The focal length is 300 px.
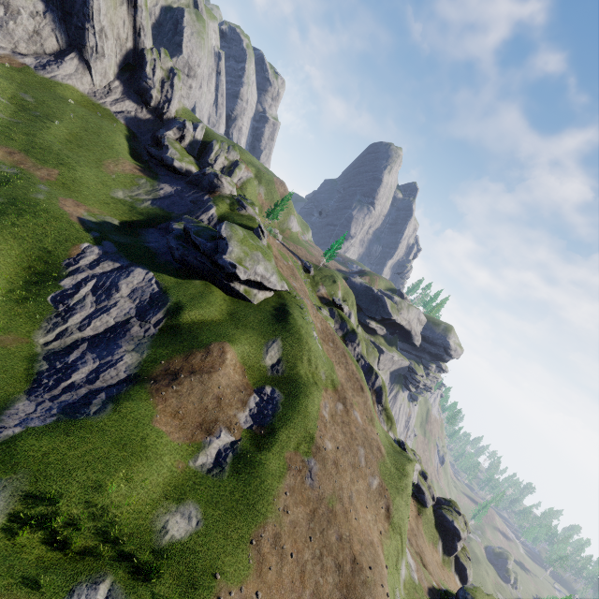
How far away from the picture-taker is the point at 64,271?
30641 millimetres

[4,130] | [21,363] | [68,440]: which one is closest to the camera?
[68,440]

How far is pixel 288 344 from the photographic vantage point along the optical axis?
115ft

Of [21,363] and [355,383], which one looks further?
[355,383]

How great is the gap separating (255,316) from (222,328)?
5162mm

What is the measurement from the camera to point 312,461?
25359 millimetres

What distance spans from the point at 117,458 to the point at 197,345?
40.9 feet

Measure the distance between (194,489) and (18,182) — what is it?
1530 inches

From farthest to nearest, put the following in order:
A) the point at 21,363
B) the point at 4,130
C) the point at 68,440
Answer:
the point at 4,130, the point at 21,363, the point at 68,440

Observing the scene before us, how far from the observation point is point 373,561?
21531 mm

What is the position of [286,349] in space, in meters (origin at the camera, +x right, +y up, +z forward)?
(-1.46, -5.80, 34.69)

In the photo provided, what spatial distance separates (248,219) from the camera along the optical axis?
5212 centimetres

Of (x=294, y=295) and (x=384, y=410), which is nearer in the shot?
(x=294, y=295)

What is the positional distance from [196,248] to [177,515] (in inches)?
1123

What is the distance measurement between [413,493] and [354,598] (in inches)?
1198

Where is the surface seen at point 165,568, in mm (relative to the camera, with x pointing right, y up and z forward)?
(-6671, -13364, 14875)

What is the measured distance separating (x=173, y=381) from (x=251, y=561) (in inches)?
539

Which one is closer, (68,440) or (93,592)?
(93,592)

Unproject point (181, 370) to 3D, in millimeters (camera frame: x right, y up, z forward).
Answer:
(-10457, -6241, 26453)

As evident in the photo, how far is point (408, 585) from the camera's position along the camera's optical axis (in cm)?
2778

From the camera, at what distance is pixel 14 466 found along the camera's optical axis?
14.9 metres

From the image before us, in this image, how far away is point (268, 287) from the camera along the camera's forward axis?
4012cm

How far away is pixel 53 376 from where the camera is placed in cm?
2267
